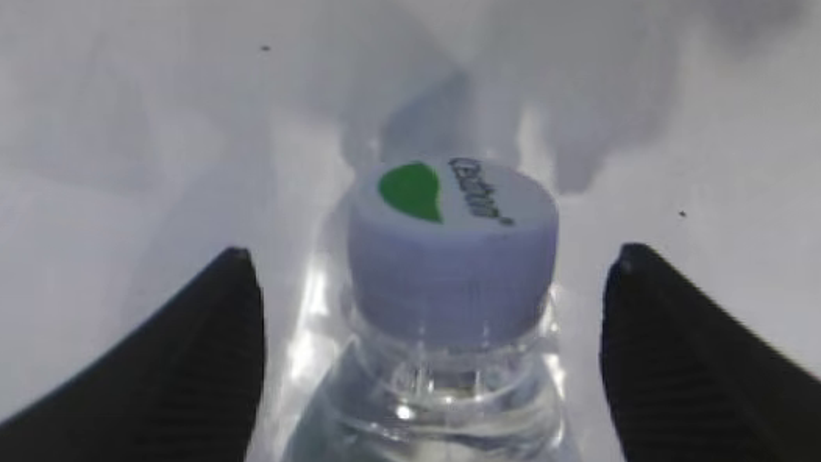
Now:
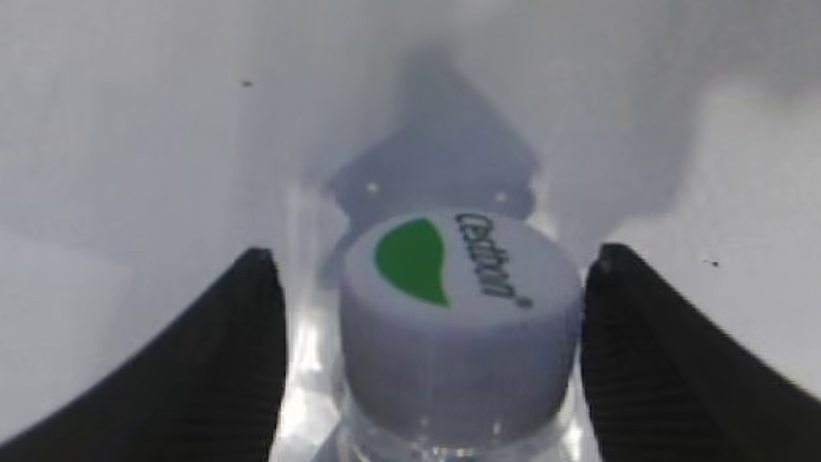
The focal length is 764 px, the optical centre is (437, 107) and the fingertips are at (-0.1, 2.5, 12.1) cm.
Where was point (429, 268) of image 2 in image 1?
[426, 196]
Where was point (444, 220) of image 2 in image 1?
[438, 164]
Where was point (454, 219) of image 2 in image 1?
[448, 163]
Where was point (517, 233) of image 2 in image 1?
[502, 173]
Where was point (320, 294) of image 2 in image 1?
[327, 243]
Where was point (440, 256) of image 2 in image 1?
[436, 188]
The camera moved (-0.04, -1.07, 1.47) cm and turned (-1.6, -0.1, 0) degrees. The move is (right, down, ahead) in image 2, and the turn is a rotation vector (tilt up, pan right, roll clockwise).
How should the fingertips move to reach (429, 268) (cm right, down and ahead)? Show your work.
In image 1: (426, 196)
Lens distortion: small
Corrected for the turn = (426, 196) rotated by (1.6, 0.1, 0) degrees = (427, 174)
Disparity in y = 174 - 268 = -94 px
Pixels from centre = 174 - 107 = 67 px
Depth = (focal length · move down - pixels from centre · move ahead) / disparity = (764 · (-1.07) - 67 · 1.47) / (-94) = (-817.48 - 98.49) / (-94) = -915.97 / (-94) = 9.7 cm
Right of the camera = (x - centre x) · depth / focal length = (429 - 437) · 9.7 / 764 = -0.1 cm
Down from the camera = (y - centre y) · depth / focal length = (268 - 107) · 9.7 / 764 = 2.0 cm
Offset = (right, down, depth) - fingertips = (-0.1, 2.0, 9.7) - (-0.1, 2.5, 12.1) = (0.0, -0.5, -2.4) cm
Between the fingers? maybe
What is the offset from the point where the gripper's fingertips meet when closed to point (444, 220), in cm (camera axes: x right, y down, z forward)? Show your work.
In image 1: (438, 164)
Lens distortion: small
Corrected for the turn = (438, 164) rotated by (1.6, 0.1, 0) degrees = (439, 143)
Disparity in y = 143 - 220 = -77 px
Pixels from centre = 143 - 107 = 36 px
Depth = (focal length · move down - pixels from centre · move ahead) / disparity = (764 · (-1.07) - 36 · 1.47) / (-77) = (-817.48 - 52.92) / (-77) = -870.4 / (-77) = 11.3 cm
Right of the camera = (x - centre x) · depth / focal length = (444 - 437) · 11.3 / 764 = 0.1 cm
Down from the camera = (y - centre y) · depth / focal length = (220 - 107) · 11.3 / 764 = 1.7 cm
Offset = (right, down, depth) - fingertips = (0.1, 1.7, 11.3) - (-0.1, 2.5, 12.1) = (0.2, -0.8, -0.8) cm
Between the fingers? maybe
